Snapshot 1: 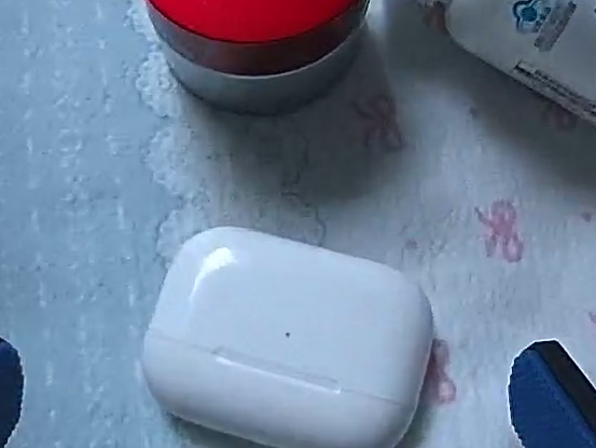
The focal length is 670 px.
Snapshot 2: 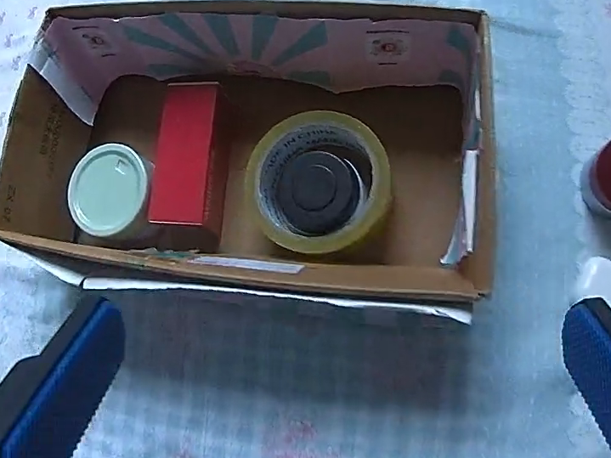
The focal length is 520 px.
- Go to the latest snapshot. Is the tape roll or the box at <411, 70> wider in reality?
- the box
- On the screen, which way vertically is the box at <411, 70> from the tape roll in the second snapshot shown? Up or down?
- up
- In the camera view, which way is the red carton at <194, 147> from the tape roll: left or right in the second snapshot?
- left
